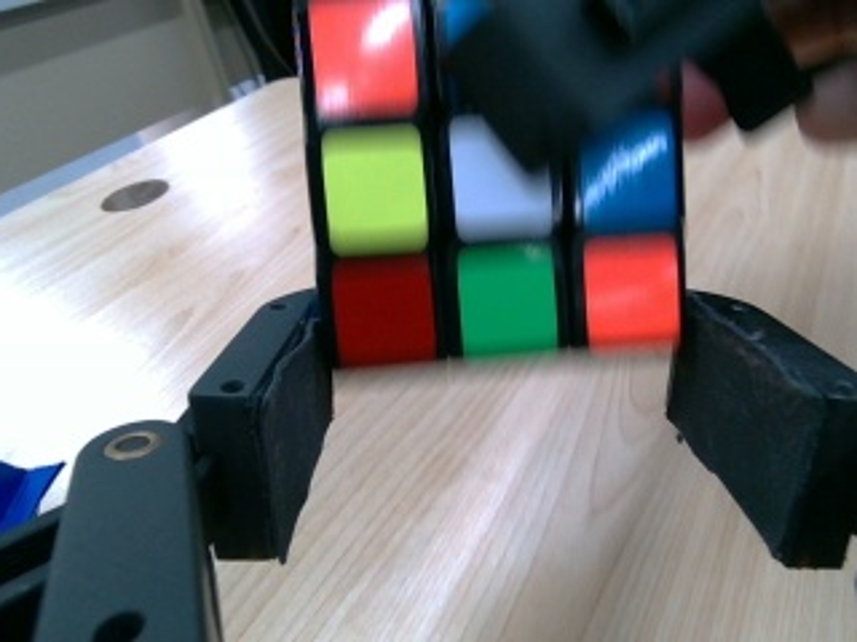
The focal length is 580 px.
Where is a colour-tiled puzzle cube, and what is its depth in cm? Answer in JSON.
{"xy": [488, 260], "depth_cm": 10.1}
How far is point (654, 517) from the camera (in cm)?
17.7
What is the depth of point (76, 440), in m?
0.24
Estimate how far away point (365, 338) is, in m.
0.10
